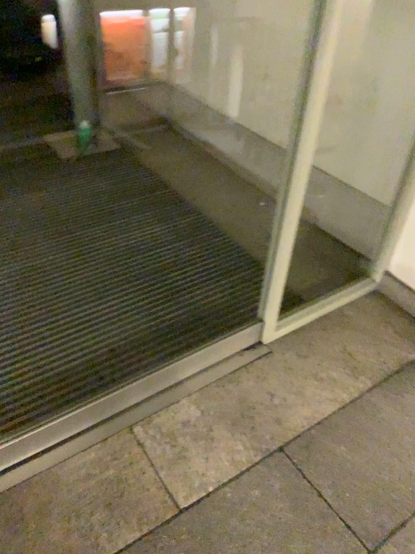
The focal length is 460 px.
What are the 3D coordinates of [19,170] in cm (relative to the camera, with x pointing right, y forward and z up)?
(-111, 276, 59)

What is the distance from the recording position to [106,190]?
8.60 ft

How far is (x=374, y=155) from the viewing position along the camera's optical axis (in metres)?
2.06

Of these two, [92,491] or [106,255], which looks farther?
[106,255]

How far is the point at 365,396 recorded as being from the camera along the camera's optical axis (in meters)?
1.62

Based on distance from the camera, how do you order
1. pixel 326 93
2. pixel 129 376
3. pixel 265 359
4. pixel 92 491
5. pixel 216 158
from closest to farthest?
1. pixel 326 93
2. pixel 92 491
3. pixel 129 376
4. pixel 265 359
5. pixel 216 158

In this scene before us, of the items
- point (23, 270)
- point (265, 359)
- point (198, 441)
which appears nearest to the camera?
point (198, 441)

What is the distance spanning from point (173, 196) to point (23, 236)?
2.71 feet

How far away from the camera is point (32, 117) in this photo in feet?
11.2

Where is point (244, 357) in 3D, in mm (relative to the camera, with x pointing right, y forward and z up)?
(138, 1703, -316)

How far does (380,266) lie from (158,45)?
2.41 m

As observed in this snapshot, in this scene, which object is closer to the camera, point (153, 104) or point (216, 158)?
point (216, 158)

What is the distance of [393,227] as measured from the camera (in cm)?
191

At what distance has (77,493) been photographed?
4.21 feet

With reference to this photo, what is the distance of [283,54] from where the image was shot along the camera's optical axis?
236 centimetres

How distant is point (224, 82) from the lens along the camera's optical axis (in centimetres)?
284

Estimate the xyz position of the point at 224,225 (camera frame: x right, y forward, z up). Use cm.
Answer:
(9, 243, 24)

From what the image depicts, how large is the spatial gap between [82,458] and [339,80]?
1.31m

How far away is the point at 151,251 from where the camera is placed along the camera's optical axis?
2.21 meters

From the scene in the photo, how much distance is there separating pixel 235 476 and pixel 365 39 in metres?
1.77

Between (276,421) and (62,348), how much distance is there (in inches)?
31.9

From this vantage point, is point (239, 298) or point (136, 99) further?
point (136, 99)

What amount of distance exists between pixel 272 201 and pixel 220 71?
2.99ft
